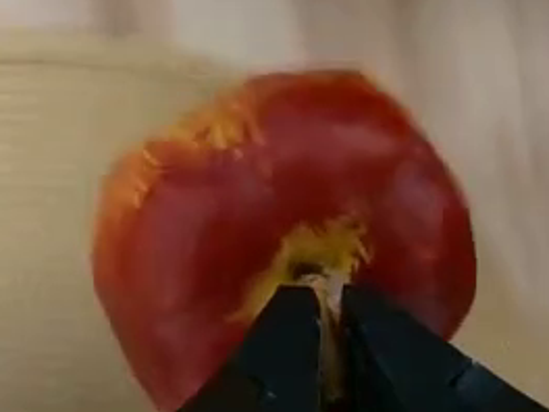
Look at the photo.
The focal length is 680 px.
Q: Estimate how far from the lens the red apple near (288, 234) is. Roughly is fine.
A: Approximately 11 cm.
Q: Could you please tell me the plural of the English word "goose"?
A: The plural is "geese".
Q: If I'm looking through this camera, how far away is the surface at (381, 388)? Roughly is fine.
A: 8 cm from the camera.
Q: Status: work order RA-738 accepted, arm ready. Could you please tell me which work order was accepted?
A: Work order RA-738
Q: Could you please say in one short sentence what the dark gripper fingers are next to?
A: The dark gripper fingers are next to a round red object with yellow patches.
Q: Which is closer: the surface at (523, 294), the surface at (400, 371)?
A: I'd say the surface at (400, 371).
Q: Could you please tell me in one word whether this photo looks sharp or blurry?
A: Blurry
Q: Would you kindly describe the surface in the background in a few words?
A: A pale, tan, wood-like surface
